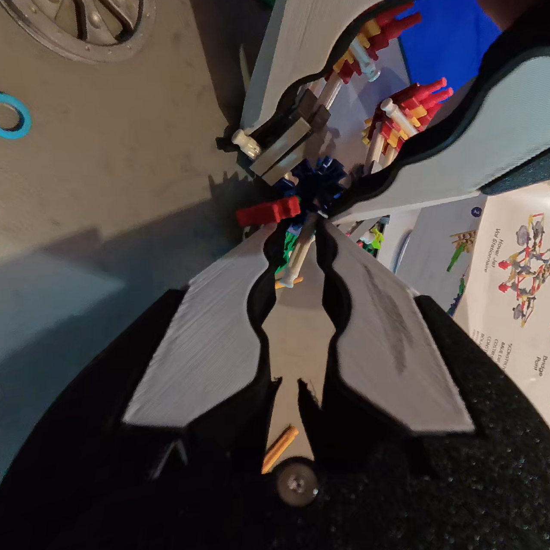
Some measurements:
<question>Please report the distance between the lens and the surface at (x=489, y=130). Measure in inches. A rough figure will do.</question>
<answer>Maybe 4 inches.</answer>
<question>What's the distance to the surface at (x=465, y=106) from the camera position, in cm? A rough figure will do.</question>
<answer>Close to 9 centimeters.</answer>
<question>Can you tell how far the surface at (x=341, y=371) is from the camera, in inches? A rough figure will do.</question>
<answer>The depth is 3 inches.</answer>
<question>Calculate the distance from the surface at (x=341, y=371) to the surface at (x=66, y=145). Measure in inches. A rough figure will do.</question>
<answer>Close to 4 inches.</answer>
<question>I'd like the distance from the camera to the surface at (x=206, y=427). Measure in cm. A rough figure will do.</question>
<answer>Approximately 7 centimeters.</answer>
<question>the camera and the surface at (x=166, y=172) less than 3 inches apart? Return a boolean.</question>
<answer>false</answer>
